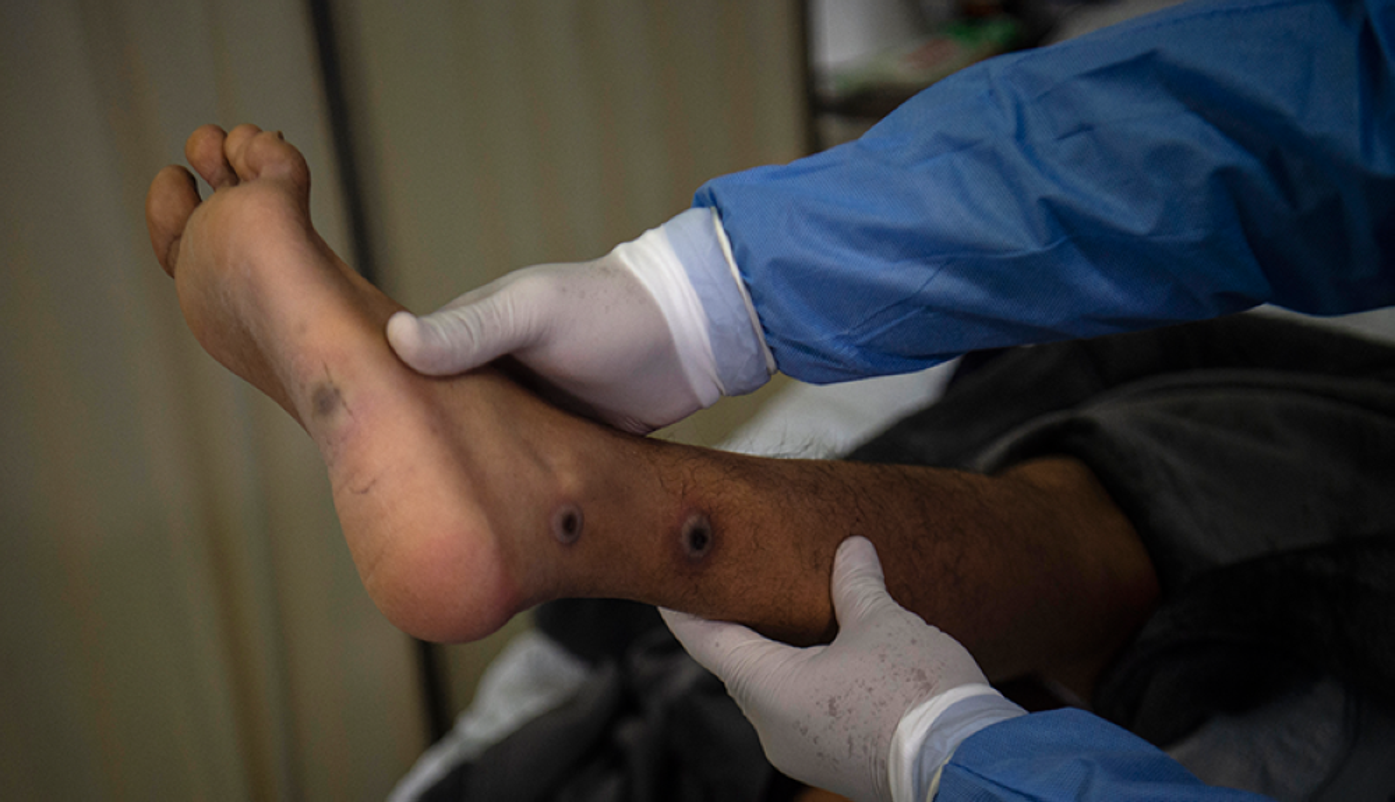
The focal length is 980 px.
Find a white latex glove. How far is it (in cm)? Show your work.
Location: (583, 335)
Opposite edges: (388, 321), (709, 343)
Size in the image = √((709 − 388)² + (343 − 321)²) = 322 px
Physical size ≈ 14.9 cm
Distance from the camera = focal length × physical size ÷ size in the image = 980 × 14.9 ÷ 322 = 45.3 cm
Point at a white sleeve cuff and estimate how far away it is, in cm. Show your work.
Location: (721, 300)
Opposite edges: (688, 209), (753, 389)
Size in the image = √((753 − 688)² + (389 − 209)²) = 191 px
Physical size ≈ 9.4 cm
Distance from the camera = focal length × physical size ÷ size in the image = 980 × 9.4 ÷ 191 = 48.2 cm
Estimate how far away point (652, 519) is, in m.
0.456
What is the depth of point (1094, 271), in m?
0.436
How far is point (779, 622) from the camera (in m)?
0.499
